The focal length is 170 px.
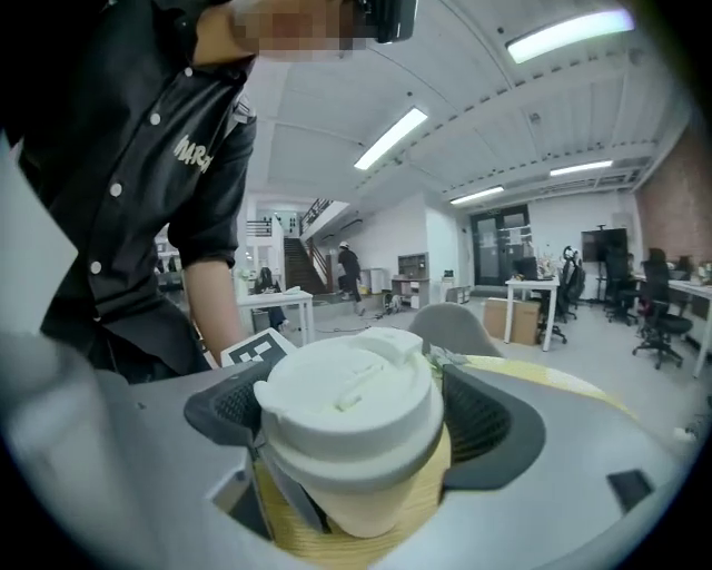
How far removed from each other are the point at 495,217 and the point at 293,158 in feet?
17.55

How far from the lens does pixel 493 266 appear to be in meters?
4.09

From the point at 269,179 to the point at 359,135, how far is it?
1.98 metres

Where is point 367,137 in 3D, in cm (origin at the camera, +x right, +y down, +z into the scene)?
(21.1, -210.5, 200.1)

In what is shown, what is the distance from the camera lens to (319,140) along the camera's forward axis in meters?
2.02

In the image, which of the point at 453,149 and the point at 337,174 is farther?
the point at 337,174

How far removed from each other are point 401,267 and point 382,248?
93.8 cm

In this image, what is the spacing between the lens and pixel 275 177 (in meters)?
2.83

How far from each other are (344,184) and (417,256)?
240.7 centimetres

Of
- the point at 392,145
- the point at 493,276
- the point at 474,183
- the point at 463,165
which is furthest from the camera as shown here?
the point at 493,276

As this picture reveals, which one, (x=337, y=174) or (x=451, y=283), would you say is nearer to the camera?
(x=337, y=174)

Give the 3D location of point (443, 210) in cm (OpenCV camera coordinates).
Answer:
(237.7, -187.9, 393.8)

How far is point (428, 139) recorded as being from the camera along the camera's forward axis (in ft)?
6.40

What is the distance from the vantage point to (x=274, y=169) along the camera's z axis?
2.57 metres

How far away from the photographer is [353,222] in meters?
5.86

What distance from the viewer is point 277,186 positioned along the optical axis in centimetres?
316.5

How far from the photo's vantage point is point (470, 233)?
453.1 centimetres

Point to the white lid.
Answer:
(346, 384)
